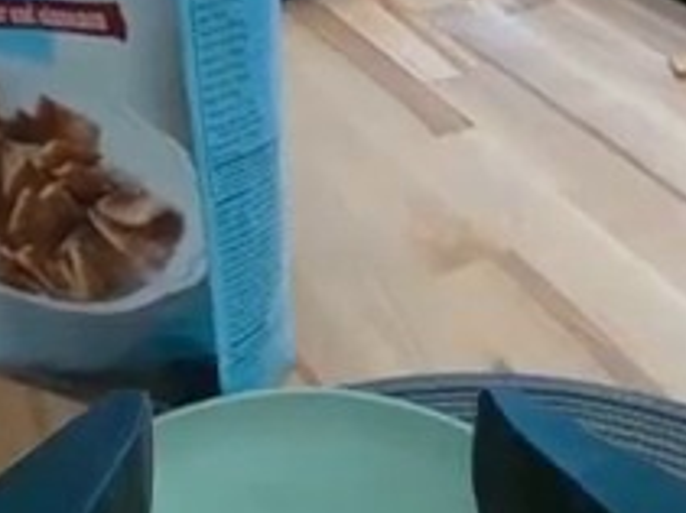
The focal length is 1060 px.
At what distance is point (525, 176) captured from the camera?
0.553 metres

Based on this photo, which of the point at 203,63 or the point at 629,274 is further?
the point at 629,274

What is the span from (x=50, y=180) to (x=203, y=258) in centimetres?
5.8

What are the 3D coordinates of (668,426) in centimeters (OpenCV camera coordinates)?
(12.2, 6.5, 42.0)

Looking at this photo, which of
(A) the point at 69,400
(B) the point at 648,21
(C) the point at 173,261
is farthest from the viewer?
(B) the point at 648,21

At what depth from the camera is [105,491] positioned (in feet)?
0.263

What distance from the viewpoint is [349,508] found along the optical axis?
379mm

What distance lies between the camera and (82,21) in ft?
1.020

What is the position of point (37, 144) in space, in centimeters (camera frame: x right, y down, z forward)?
(-10.1, -3.7, 34.9)

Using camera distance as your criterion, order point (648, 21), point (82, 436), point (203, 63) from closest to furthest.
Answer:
point (82, 436), point (203, 63), point (648, 21)

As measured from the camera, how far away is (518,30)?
0.674 m

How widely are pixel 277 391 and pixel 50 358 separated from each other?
100 mm

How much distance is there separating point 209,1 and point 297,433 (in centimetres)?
17.3

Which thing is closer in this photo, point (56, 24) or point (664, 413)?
point (56, 24)

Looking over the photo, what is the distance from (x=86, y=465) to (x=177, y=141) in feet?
0.829

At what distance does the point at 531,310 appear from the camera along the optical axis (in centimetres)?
47.3

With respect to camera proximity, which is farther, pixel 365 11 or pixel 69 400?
pixel 365 11

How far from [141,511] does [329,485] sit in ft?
0.978

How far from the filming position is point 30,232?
37.8 centimetres

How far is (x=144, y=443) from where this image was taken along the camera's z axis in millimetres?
96

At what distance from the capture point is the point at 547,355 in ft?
1.485

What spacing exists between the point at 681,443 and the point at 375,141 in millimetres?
240

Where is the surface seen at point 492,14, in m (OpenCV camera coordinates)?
(0.092, -0.153, 0.696)
